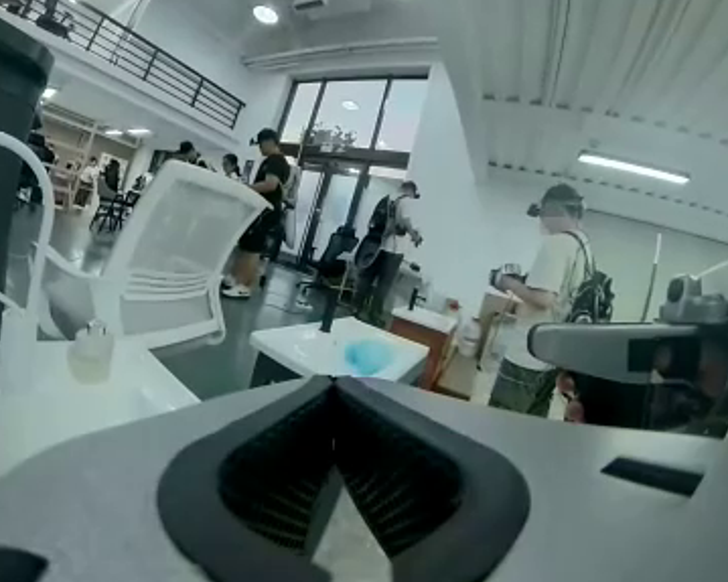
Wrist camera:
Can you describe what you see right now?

I see a bright, high-ceilinged indoor space with several people standing around, some wearing headgear and backpacks, along with a white chair, white sinks, one with something blue in it, and dark gripper jaws in the foreground.

How much farther from the viewer is point (183,57) than point (587,361) (meters)? Answer in JSON.

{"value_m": 4.00}

What's the distance to point (278,21) from the camera position (meters)? Answer in JSON.

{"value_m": 4.48}

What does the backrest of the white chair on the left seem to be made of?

Mesh in a plastic frame

From where this photo was taken, how far away is the bottle at (92,353) (meters)? Answer in JSON.

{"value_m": 0.40}

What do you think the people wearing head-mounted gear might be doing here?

Possibly recording or testing with wearable equipment

